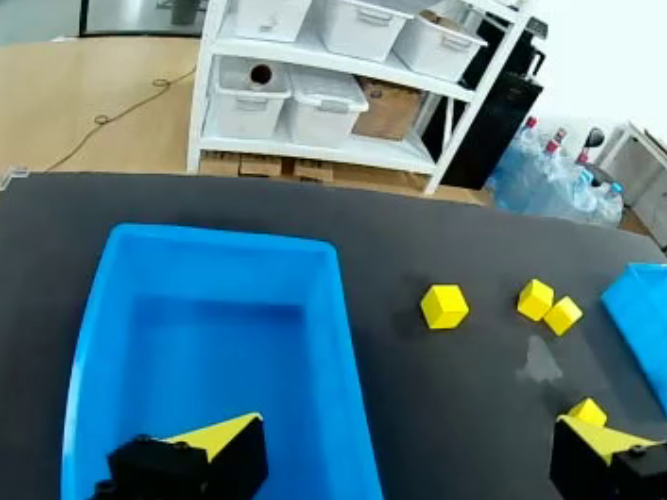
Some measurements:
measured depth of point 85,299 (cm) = 28.7
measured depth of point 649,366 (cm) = 38.1
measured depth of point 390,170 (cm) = 190.9
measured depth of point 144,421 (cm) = 23.4
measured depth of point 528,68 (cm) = 157.0
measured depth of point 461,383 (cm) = 32.4
